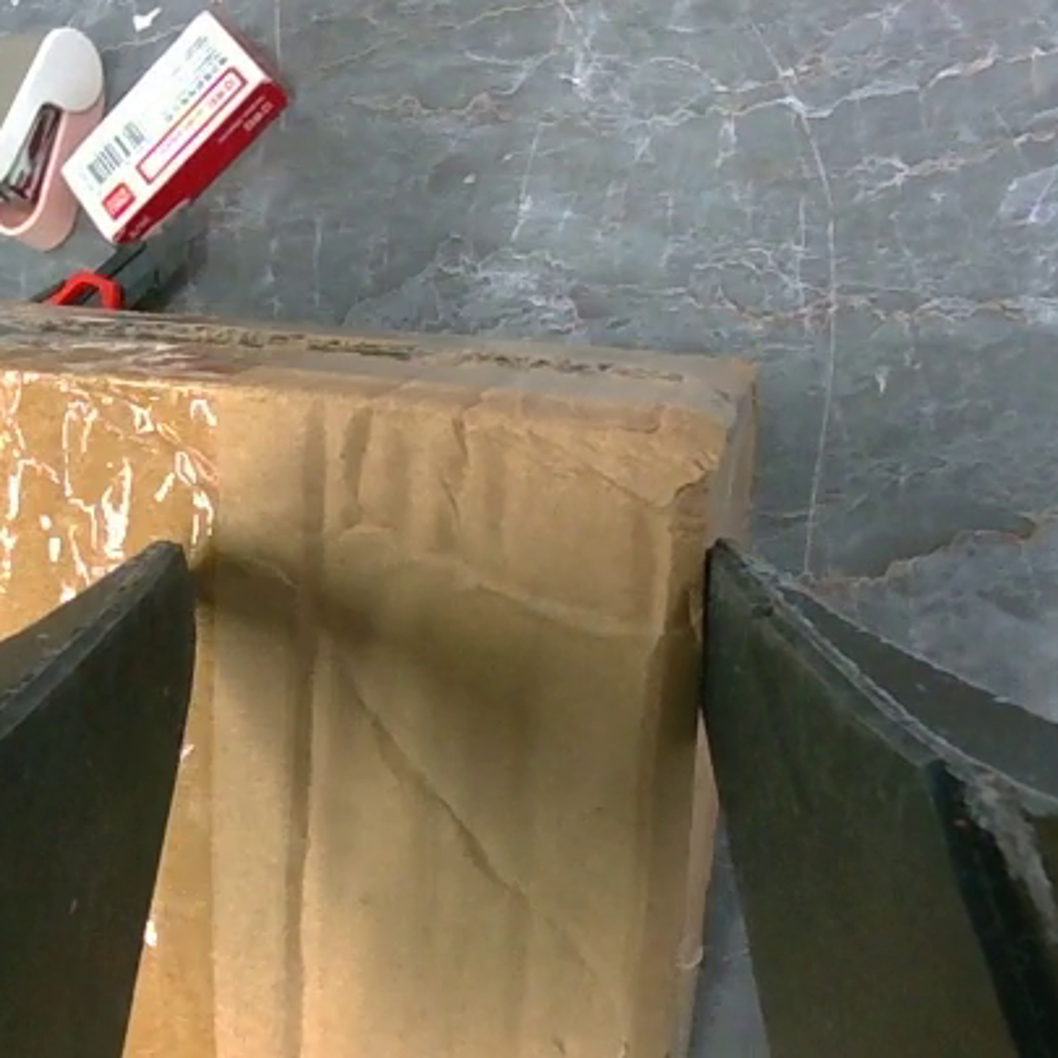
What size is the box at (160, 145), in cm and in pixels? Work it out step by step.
True span: about 6.8 cm
Edge pixels: (92, 217), (247, 54)
Span in pixels = sqrt((247 - 92)^2 + (217 - 54)^2) = 225 px
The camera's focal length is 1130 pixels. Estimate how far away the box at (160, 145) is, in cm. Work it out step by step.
Depth = focal length * true span / span in pixels = 1130 * 6.8 / 225 = 34.2 cm
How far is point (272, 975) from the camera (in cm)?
15.3
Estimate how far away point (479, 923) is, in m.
0.144
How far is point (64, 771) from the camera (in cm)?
9.8
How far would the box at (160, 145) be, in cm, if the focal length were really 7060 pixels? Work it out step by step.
Depth = focal length * true span / span in pixels = 7060 * 6.8 / 225 = 213.4 cm
